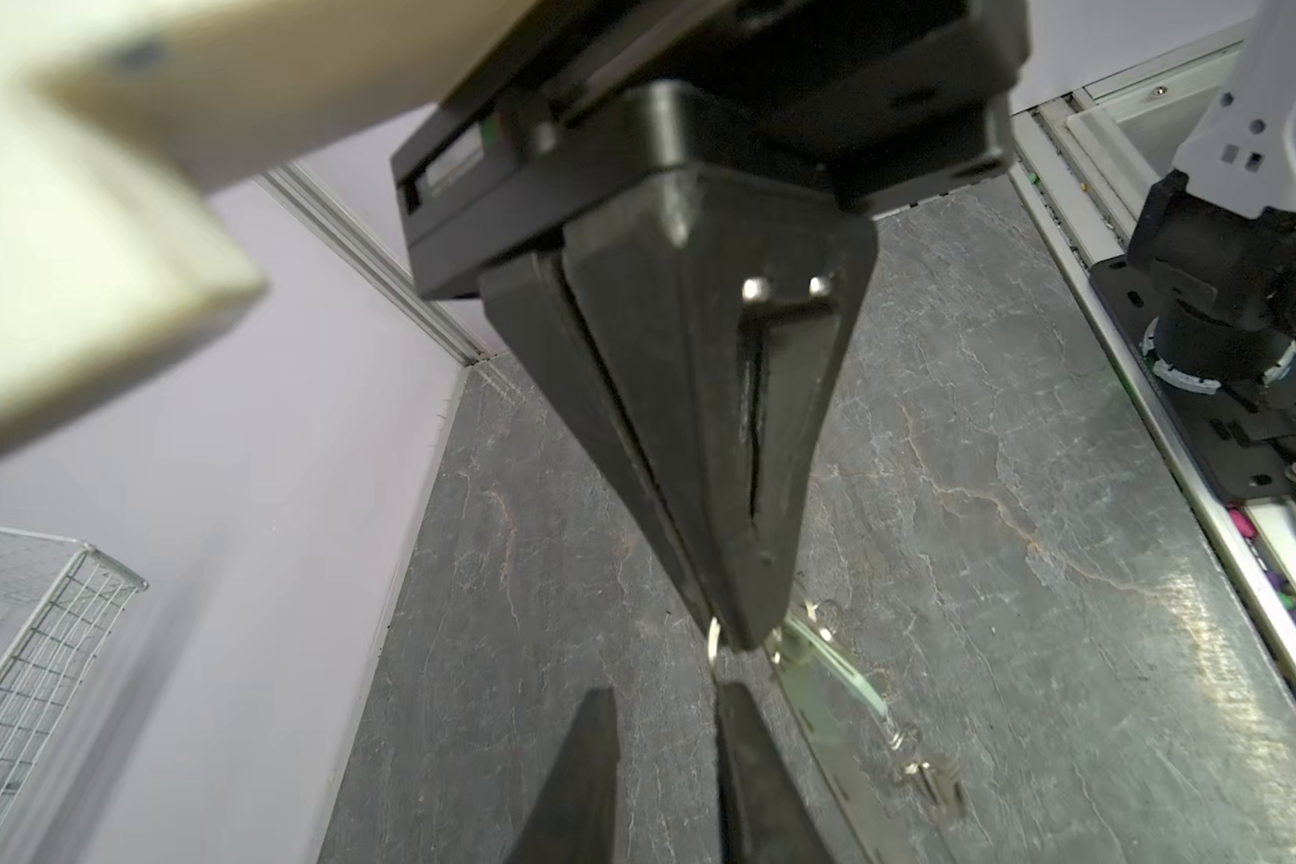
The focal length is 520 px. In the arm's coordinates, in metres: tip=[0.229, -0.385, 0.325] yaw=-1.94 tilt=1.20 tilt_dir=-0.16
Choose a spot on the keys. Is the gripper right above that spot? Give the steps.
Keys: pixel (927, 773)
Spot straight below the gripper: (902, 821)
Gap right in the picture ≈ 0.021 m
Gap up in the picture ≈ 0.020 m
Picture right, in the arm's axes = (cos(yaw), sin(yaw)) = (cos(-1.94), sin(-1.94)) = (-0.361, -0.933)
Picture up, in the arm's axes = (-sin(yaw), cos(yaw)) = (0.933, -0.361)
Move = gap right × picture right + gap up × picture up = 0.021 × (-0.361, -0.933) + 0.020 × (0.933, -0.361) = (0.011, -0.027) m
Goal = tip + move = (0.229, -0.385) + (0.011, -0.027) = (0.240, -0.412) m
Length of the move = √(0.011² + (-0.027)²) = 0.029 m
Lined up (within 0.02 m)? 0.029 ≥ 0.02, so no
